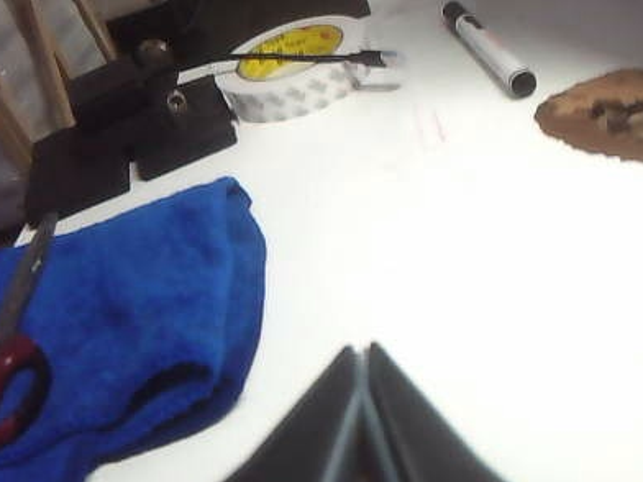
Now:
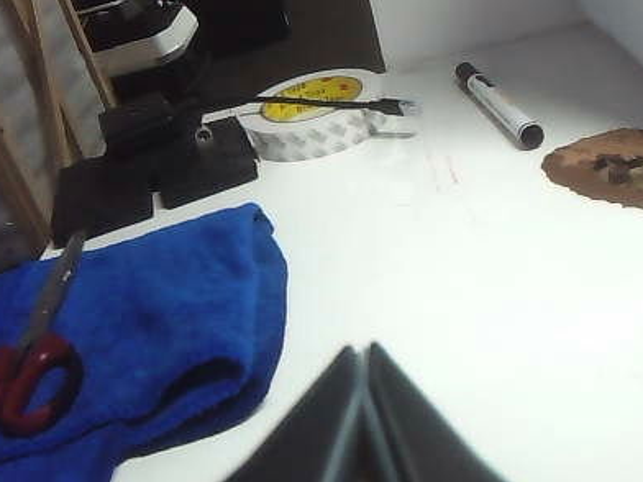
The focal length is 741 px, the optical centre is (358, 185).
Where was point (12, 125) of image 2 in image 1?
[7, 79]
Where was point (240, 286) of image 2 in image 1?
[212, 274]
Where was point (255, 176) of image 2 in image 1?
[233, 140]
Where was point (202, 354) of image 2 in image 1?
[168, 358]
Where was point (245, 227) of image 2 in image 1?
[217, 205]
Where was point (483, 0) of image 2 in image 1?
out of view
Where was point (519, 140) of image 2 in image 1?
[509, 88]
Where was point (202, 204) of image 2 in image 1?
[179, 175]
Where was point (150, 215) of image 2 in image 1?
[126, 188]
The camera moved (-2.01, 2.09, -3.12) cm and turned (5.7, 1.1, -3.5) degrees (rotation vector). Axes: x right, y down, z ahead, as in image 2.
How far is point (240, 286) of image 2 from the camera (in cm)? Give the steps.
In image 1: (212, 274)
Lens distortion: small
Without the rotation = (212, 274) rotated by (-5.7, -1.1, 3.5) degrees = (187, 341)
Parallax in y = 341 - 286 = 55 px
Pixels from centre = 341 - 185 = 156 px
Depth = (focal length * move down - pixels from centre * move ahead) / parallax = (741 * 2.09 - 156 * (-3.12)) / 55 = (1548.69 - (-486.72)) / 55 = 2035.41 / 55 = 37.0 cm
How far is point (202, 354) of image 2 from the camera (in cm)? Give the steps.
In image 1: (168, 358)
Lens distortion: small
Without the rotation = (168, 358) rotated by (-5.7, -1.1, 3.5) degrees = (134, 426)
Parallax in y = 426 - 354 = 72 px
Pixels from centre = 426 - 185 = 241 px
Depth = (focal length * move down - pixels from centre * move ahead) / parallax = (741 * 2.09 - 241 * (-3.12)) / 72 = (1548.69 - (-751.92)) / 72 = 2300.61 / 72 = 32.0 cm
